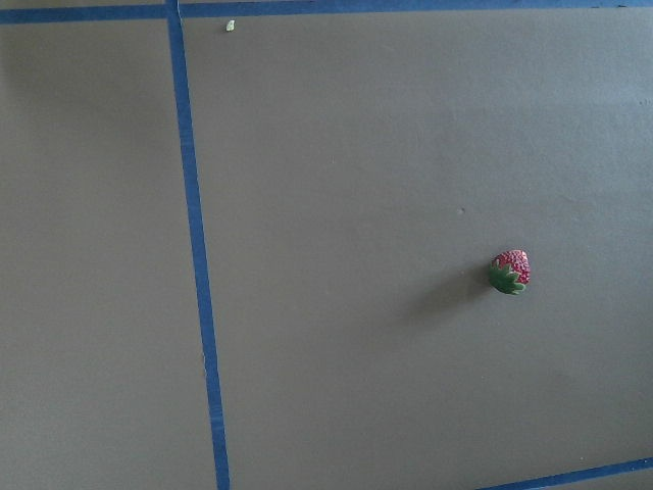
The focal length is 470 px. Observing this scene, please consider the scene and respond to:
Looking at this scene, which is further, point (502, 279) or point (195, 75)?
point (502, 279)

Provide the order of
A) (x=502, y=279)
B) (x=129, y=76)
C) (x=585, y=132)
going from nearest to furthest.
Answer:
(x=129, y=76) < (x=502, y=279) < (x=585, y=132)

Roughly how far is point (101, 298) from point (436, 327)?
25.2cm

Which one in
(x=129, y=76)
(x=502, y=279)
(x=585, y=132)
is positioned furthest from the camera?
(x=585, y=132)

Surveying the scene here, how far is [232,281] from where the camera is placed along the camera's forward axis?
352 millimetres

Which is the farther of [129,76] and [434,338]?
[434,338]

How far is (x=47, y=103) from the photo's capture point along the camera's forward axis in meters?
0.324

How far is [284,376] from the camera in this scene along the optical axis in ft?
1.192

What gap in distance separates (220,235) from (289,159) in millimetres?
75

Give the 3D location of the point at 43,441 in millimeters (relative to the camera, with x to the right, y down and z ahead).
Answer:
(-205, 140, 341)

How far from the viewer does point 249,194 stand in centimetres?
34.8

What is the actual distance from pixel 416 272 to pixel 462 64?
6.42 inches

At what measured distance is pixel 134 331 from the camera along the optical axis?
1.129ft

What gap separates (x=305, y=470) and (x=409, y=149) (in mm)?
262

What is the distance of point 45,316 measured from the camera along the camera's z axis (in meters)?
0.334

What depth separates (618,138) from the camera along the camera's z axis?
38.8cm

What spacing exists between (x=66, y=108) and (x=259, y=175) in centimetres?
13.8

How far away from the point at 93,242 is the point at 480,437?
337 millimetres

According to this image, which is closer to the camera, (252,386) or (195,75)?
(195,75)

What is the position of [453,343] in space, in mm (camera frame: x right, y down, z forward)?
(102, 77, 381)

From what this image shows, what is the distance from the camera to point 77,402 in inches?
13.47

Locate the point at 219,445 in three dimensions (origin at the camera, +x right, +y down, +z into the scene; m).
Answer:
(-0.081, 0.150, 0.360)

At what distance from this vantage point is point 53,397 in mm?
339
